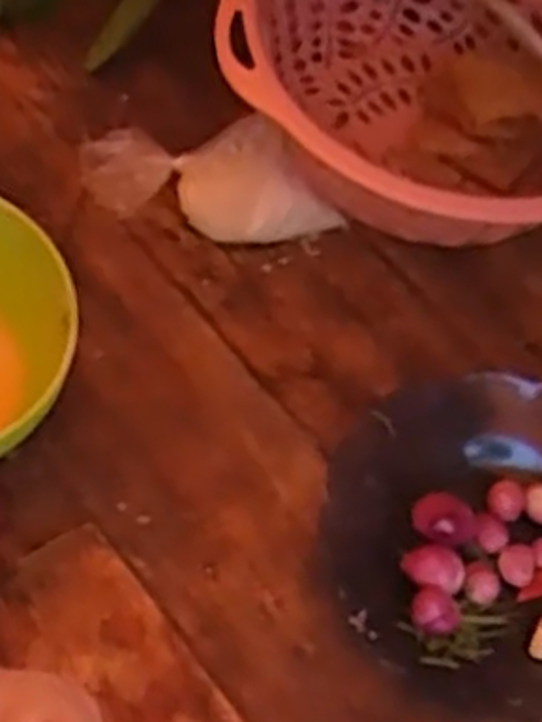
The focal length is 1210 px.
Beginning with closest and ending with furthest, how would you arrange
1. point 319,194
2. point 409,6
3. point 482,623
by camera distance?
point 482,623
point 319,194
point 409,6

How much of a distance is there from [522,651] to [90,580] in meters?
0.209

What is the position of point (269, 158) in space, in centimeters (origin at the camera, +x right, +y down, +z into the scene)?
(-0.1, -10.6, 65.4)

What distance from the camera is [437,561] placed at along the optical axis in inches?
22.66

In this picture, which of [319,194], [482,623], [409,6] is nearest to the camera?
[482,623]

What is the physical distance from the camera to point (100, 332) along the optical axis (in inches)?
25.09

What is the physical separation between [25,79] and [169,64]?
8.7 cm

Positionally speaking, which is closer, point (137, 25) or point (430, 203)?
point (430, 203)

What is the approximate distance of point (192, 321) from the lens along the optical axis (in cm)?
65.3

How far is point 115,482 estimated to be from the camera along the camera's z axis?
60.1 centimetres

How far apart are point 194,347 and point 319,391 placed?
71mm

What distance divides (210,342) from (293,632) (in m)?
0.167

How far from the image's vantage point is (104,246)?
0.665 m

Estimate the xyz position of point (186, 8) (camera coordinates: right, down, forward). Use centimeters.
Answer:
(-5.0, -20.4, 72.6)

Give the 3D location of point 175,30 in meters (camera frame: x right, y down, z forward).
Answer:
(-0.057, -0.193, 0.732)

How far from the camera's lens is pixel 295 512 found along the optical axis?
1.984 ft

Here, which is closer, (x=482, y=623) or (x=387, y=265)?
(x=482, y=623)

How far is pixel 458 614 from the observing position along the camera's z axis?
1.850ft

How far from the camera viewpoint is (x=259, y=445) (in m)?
0.625

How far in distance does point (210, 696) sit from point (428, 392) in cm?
18.9

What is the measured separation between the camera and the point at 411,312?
67.6 centimetres

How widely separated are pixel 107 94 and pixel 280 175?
12.3 cm

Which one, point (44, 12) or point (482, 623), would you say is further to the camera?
point (44, 12)
